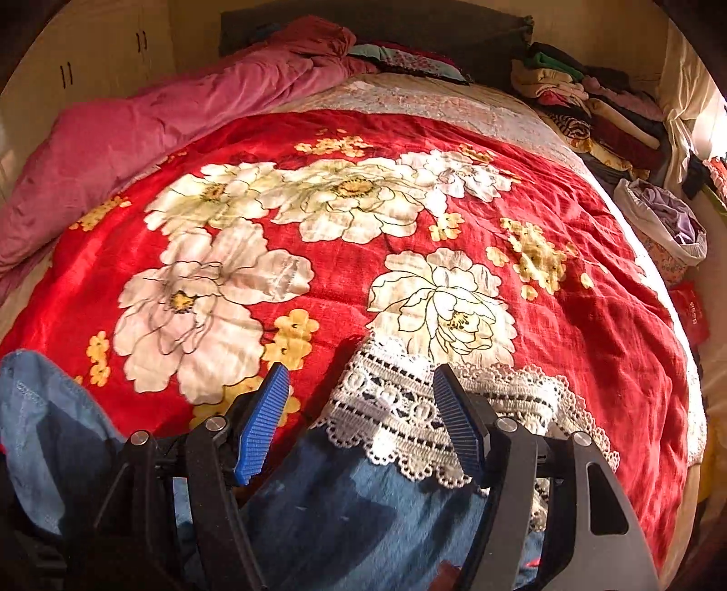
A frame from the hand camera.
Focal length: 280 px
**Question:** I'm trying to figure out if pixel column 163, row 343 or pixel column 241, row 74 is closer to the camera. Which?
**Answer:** pixel column 163, row 343

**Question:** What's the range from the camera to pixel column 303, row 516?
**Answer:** 3.6 inches

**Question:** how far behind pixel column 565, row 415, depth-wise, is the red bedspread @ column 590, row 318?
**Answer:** 2.3 inches

